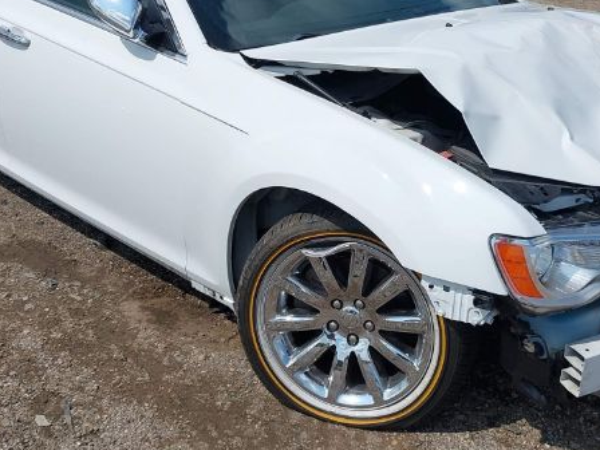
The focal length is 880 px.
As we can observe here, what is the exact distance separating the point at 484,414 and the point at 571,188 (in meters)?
0.88

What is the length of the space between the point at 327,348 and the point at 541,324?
777mm

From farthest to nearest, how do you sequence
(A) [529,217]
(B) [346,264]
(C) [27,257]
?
(C) [27,257] > (B) [346,264] > (A) [529,217]

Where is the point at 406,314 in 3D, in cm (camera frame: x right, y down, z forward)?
(35, 29, 286)

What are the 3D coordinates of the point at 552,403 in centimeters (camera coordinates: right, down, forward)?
(92, 65, 318)

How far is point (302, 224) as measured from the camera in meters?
2.88

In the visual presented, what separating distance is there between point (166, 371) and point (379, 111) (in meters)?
1.26

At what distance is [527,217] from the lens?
2485 mm

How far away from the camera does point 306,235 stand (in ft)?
9.36

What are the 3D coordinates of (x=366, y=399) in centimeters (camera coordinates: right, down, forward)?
(23, 59, 300)

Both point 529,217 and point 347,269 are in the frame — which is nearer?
point 529,217

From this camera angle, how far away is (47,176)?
3.92 meters

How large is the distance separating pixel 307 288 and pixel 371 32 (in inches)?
41.7

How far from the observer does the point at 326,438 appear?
9.87 ft

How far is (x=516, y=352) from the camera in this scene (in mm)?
2627

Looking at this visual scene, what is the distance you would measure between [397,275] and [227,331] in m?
1.09

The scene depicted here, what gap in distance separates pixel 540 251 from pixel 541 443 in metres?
0.86

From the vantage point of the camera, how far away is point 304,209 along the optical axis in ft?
9.60

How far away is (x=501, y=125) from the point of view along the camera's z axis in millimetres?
2788

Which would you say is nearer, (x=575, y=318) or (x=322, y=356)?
(x=575, y=318)

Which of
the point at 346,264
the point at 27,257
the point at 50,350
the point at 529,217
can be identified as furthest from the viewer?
the point at 27,257

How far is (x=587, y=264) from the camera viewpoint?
2.55m

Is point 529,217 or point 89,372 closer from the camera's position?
point 529,217
